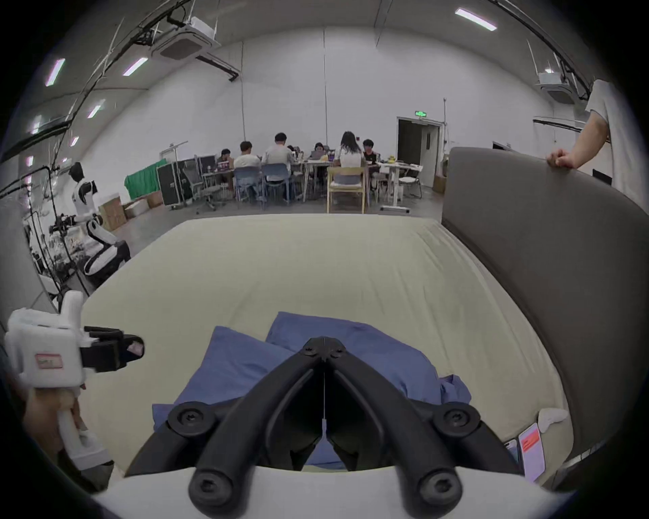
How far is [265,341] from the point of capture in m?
0.431

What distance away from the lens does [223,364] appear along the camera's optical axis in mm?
363

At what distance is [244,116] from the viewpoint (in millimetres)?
4591

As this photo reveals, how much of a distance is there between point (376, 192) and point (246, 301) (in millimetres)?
3748

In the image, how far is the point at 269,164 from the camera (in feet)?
8.789

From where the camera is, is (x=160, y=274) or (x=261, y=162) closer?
(x=160, y=274)

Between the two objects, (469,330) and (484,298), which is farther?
(484,298)

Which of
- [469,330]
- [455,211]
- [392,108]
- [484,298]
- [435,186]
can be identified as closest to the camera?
[469,330]

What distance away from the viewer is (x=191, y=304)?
0.532 m

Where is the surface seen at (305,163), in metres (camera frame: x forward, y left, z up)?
(3.146, 0.328, 1.714)

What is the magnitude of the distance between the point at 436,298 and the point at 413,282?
10.0cm

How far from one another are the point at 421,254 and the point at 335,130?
5.455m

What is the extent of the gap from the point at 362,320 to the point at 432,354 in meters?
0.202

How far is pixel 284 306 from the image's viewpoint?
0.536 m

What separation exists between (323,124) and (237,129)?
2762 mm

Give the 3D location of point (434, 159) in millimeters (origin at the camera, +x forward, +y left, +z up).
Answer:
(5034, -3590, 3271)

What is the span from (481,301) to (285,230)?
0.957 metres

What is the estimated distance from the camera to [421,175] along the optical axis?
5842 millimetres

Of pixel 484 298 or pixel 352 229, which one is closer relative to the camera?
pixel 484 298

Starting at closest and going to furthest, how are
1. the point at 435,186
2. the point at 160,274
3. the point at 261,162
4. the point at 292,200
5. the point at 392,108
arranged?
1. the point at 160,274
2. the point at 261,162
3. the point at 292,200
4. the point at 392,108
5. the point at 435,186

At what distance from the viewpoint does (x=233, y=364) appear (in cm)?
36.8

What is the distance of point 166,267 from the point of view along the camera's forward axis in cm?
73.1

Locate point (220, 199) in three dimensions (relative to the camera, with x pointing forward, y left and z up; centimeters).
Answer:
(424.9, 260.5, 151.4)
